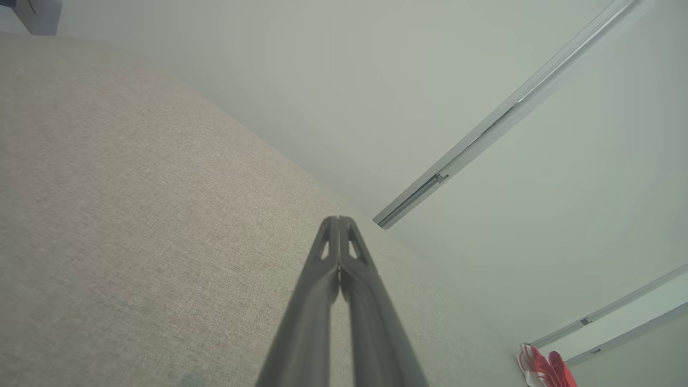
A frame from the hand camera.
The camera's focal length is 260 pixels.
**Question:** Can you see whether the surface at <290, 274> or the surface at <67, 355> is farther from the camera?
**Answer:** the surface at <290, 274>

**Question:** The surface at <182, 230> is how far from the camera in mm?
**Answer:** 211 mm

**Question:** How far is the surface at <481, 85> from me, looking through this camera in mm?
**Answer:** 642 mm

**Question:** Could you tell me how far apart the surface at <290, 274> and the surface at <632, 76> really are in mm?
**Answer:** 941 mm

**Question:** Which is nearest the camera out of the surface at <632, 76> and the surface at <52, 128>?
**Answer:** the surface at <52, 128>

